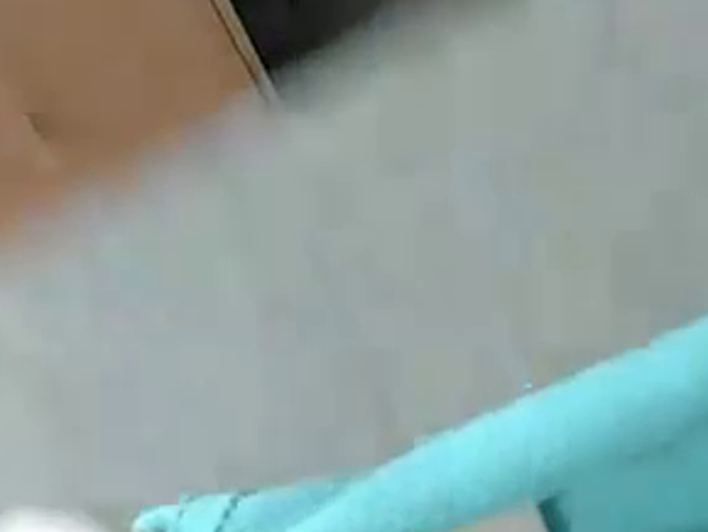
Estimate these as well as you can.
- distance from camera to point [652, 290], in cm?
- 44.4 centimeters
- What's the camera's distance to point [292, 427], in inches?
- 18.6 inches
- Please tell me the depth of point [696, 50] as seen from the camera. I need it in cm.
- 50.4 centimeters
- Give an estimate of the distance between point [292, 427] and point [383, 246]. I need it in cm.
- 9.4 centimeters
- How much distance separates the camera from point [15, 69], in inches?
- 51.3 inches
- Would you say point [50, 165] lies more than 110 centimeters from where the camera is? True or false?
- true
